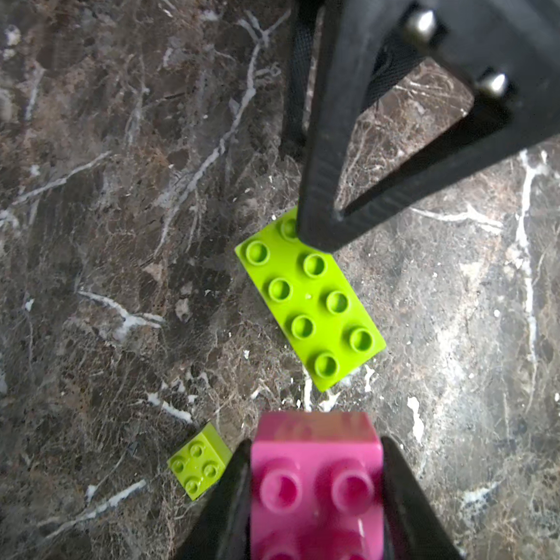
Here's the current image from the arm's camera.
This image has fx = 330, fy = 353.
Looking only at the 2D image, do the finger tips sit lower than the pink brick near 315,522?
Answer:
No.
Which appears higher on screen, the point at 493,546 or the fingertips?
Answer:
The fingertips are higher in the 2D image.
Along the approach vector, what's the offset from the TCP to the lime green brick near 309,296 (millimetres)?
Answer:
Looks like 48 mm.
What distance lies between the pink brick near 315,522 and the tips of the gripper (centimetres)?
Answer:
I estimate 2.0 cm.
